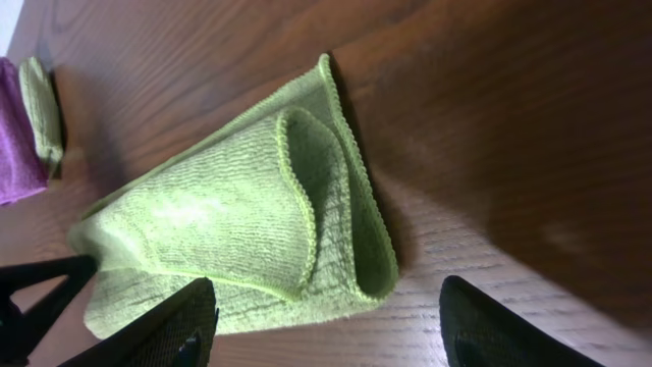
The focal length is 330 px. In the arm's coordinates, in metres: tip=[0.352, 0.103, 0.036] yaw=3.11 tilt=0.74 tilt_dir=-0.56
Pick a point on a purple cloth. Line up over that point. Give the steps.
Purple cloth: at (23, 178)
Spot straight below the gripper: (392, 264)
Offset right in the image ≈ -0.437 m
Offset up in the image ≈ 0.014 m
Image right, in the arm's axes = (cos(yaw), sin(yaw)) = (cos(3.11), sin(3.11)) = (-1.000, 0.032)
Image up, in the arm's axes = (-sin(yaw), cos(yaw)) = (-0.032, -1.000)
Move = offset right × image right + offset up × image up = -0.437 × (-1.000, 0.032) + 0.014 × (-0.032, -1.000) = (0.437, -0.028) m
Goal = tip + move = (0.352, 0.103) + (0.437, -0.028) = (0.789, 0.075) m
Distance to move = √(0.437² + (-0.028)²) = 0.438 m
Already lined up (within 0.02 m)? 0.438 ≥ 0.02, so no
